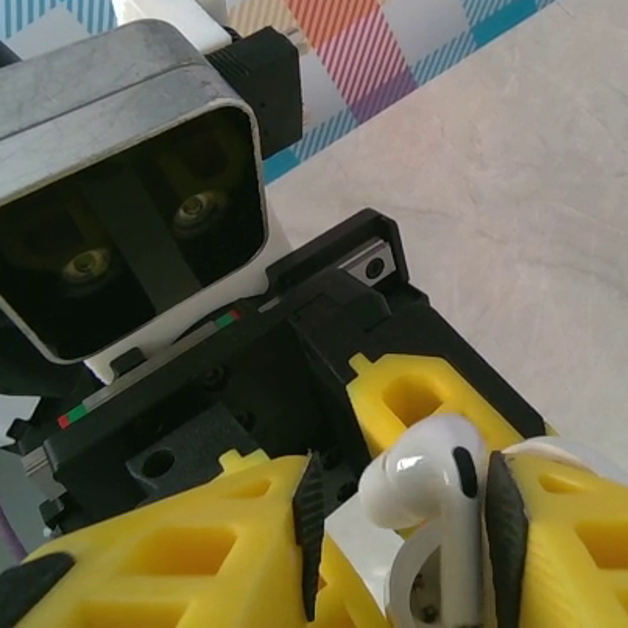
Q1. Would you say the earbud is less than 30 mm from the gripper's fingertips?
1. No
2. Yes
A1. 2

